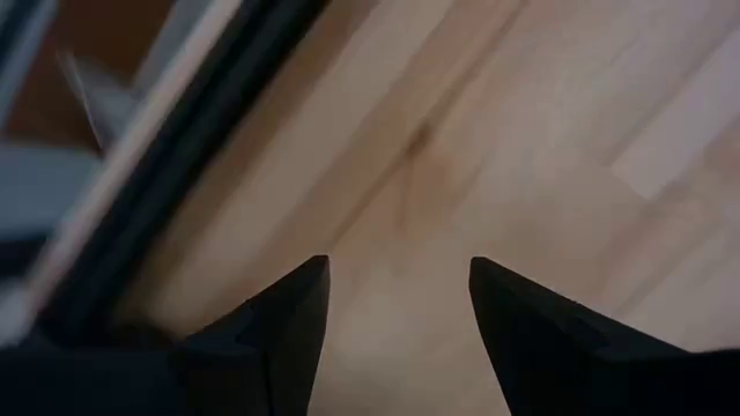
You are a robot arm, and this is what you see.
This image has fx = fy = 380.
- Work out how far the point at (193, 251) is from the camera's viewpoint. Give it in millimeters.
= 170
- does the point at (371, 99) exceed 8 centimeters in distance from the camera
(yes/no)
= Yes.
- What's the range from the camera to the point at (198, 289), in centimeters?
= 17
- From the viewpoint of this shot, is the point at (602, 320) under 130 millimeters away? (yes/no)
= Yes.
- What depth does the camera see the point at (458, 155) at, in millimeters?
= 154
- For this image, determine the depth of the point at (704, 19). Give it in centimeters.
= 14
